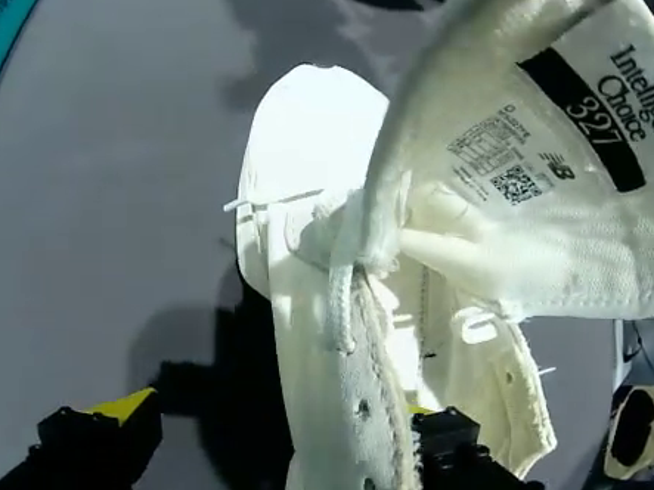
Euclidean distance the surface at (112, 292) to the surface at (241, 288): 2.9 inches
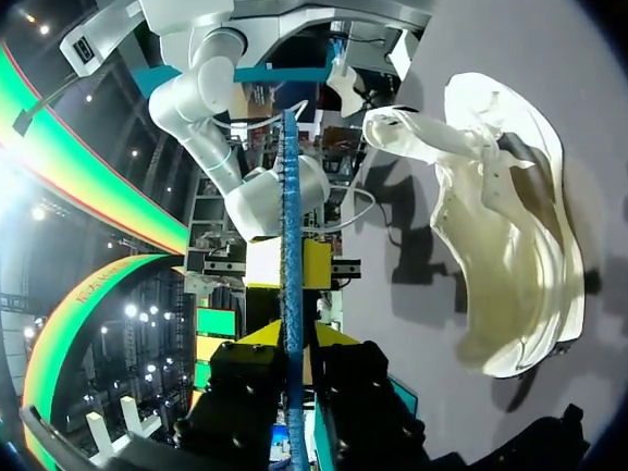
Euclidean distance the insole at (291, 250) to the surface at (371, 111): 4.7 inches
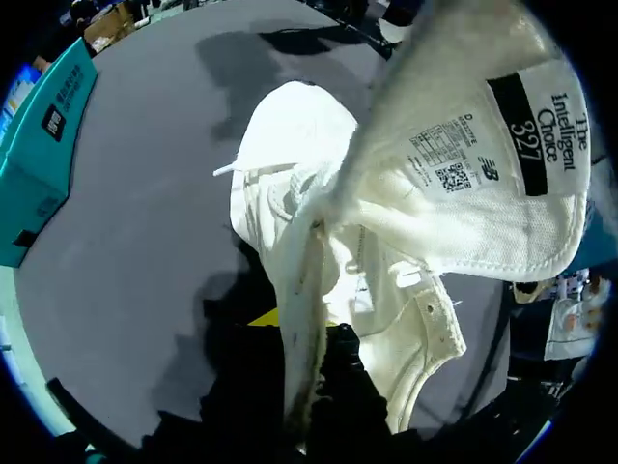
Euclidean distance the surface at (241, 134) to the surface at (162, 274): 6.4 inches
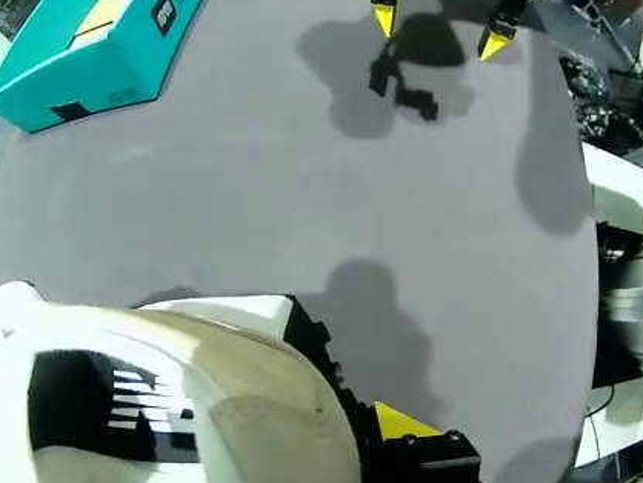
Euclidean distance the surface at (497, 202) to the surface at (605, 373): 24.2 inches
